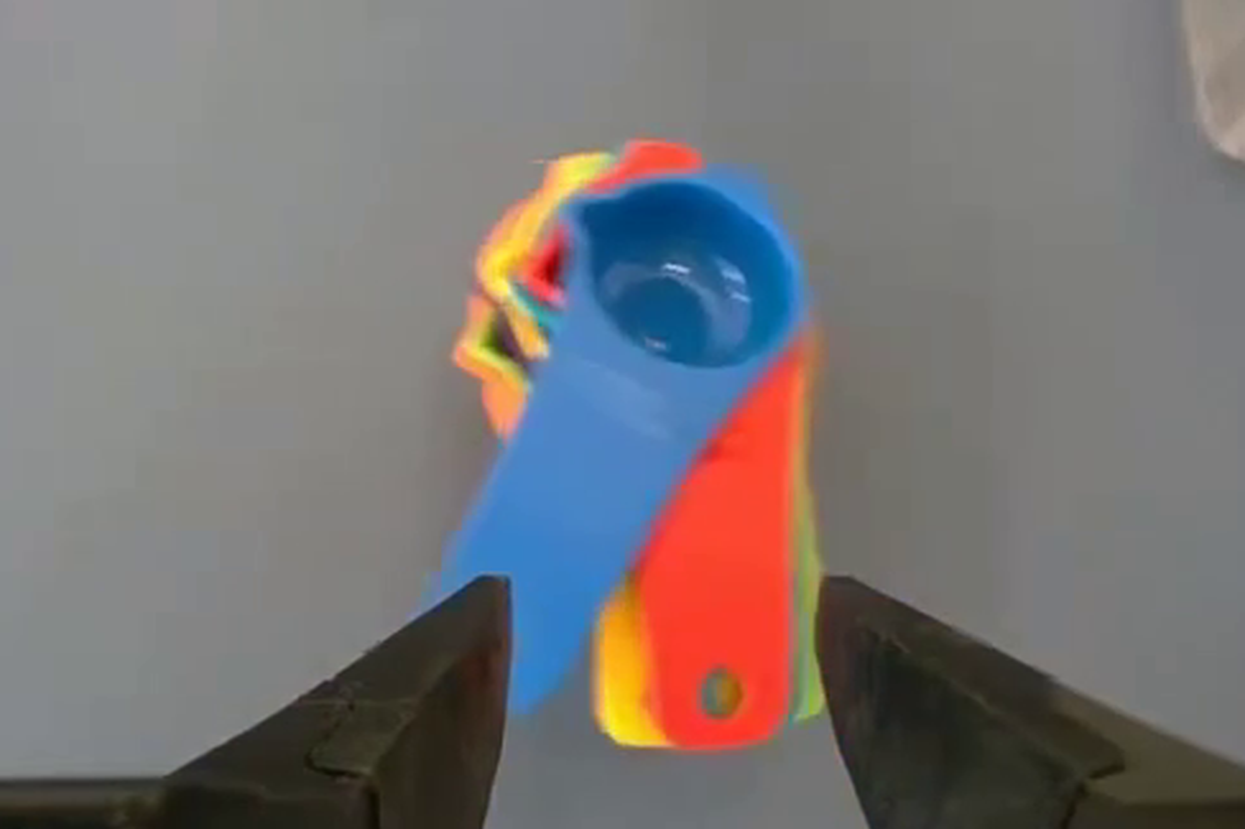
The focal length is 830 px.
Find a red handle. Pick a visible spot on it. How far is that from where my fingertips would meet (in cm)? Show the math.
Where the fingertips would meet: pixel (668, 612), depth ≈ 11.0 cm
Red handle: pixel (725, 600), depth ≈ 16.4 cm
Forward = object depth - fingertip depth = 16.4 - 11.0 = 5.4 cm
Right of the fingertips ≈ 1.7 cm
Down from the fingertips ≈ 0.7 cm
Total distance = √(forward² + right² + down²) = √(5.4² + 1.7² + 0.7²) = 5.7 cm
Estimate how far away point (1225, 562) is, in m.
0.254
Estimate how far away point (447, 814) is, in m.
0.077
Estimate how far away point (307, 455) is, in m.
0.231
